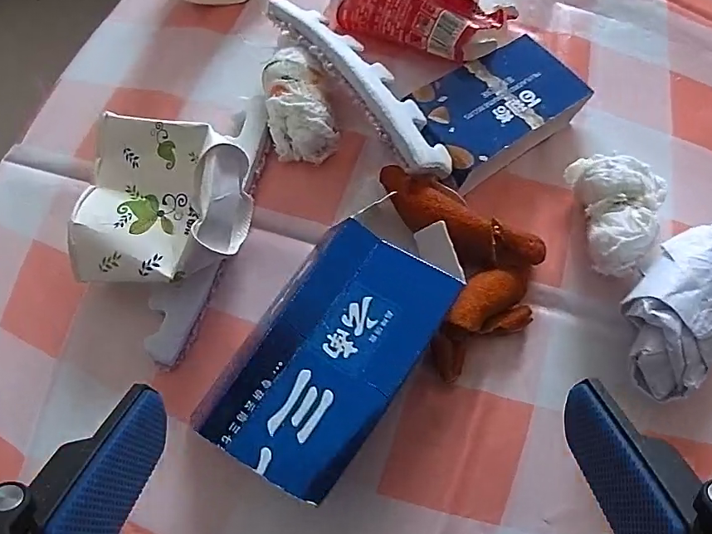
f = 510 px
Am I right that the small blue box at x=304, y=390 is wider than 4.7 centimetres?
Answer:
yep
